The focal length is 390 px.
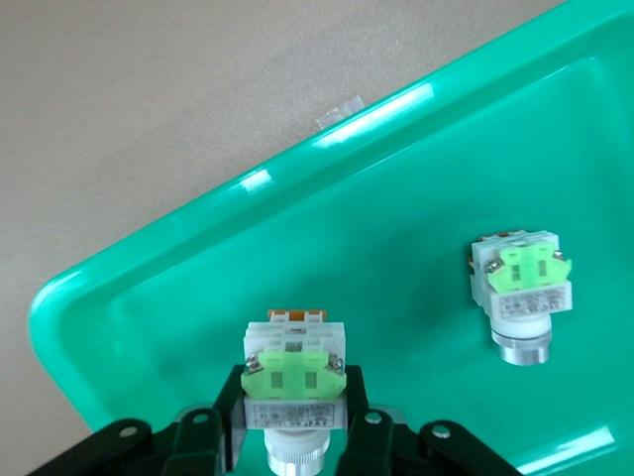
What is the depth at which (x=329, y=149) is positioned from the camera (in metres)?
0.163

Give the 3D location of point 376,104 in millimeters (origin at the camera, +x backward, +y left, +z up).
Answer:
(-157, -23, 56)

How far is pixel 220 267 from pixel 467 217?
0.434ft

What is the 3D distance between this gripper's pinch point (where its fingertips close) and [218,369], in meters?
0.076

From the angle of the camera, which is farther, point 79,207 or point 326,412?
point 79,207

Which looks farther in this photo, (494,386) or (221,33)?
(494,386)

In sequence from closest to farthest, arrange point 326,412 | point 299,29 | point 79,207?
point 326,412, point 299,29, point 79,207

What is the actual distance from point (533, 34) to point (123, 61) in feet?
0.600

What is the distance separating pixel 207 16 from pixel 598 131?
0.639 feet

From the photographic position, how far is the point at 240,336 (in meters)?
0.217

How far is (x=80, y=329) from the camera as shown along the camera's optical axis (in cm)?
19.5

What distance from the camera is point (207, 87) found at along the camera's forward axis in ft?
0.608

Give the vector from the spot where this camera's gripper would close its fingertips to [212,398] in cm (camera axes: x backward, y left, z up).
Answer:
(-6.3, 5.4, -3.0)

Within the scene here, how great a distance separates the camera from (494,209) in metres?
0.196

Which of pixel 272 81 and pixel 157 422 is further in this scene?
pixel 157 422

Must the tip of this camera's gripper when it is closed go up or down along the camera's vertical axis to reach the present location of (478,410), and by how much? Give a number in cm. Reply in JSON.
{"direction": "down", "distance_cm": 3.7}

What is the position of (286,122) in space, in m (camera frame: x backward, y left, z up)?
(-0.188, 0.016, 0.059)

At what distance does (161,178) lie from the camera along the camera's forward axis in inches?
7.76

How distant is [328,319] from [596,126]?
16.5 centimetres

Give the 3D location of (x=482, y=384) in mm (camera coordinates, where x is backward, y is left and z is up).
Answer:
(-220, -94, -82)

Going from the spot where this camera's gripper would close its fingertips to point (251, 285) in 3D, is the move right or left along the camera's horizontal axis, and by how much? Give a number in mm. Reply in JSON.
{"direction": "left", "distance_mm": 27}

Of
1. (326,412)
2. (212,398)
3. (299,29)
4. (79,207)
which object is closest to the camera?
(326,412)

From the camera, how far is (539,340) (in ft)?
0.603

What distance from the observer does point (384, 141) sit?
0.171m

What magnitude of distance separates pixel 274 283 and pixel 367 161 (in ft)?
0.264

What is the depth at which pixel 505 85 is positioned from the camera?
0.173m

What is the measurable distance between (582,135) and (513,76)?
53mm
